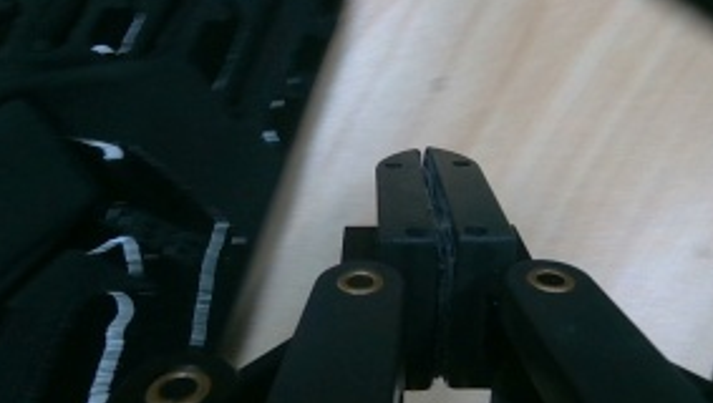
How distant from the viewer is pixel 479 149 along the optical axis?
0.138 meters

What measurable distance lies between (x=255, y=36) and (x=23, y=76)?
56 mm

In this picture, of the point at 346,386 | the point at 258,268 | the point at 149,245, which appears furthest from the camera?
the point at 258,268

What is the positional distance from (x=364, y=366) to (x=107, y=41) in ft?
0.385

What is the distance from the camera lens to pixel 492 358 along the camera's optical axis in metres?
0.084

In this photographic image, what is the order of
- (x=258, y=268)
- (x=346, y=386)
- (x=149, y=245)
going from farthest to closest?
(x=258, y=268) > (x=149, y=245) > (x=346, y=386)

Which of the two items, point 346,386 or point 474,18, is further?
point 474,18

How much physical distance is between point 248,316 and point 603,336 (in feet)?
0.280

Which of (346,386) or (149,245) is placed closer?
(346,386)

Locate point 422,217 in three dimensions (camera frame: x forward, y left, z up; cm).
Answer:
(8.9, -1.1, -0.3)

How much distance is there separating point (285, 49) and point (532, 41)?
0.066 meters

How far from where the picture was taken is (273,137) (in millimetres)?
134

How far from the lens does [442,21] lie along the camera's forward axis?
150mm

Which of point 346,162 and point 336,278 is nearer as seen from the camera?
point 336,278

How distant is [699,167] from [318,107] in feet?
0.322

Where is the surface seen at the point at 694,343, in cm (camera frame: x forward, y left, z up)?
(12.1, -7.8, -3.3)

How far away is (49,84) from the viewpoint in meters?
0.133

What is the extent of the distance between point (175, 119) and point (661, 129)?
0.121 meters

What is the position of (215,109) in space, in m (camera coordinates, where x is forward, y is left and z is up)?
(0.133, 0.034, 0.022)

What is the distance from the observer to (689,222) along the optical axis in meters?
0.129

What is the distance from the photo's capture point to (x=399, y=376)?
0.063m

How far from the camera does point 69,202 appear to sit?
0.113m

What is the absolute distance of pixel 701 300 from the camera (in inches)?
4.88
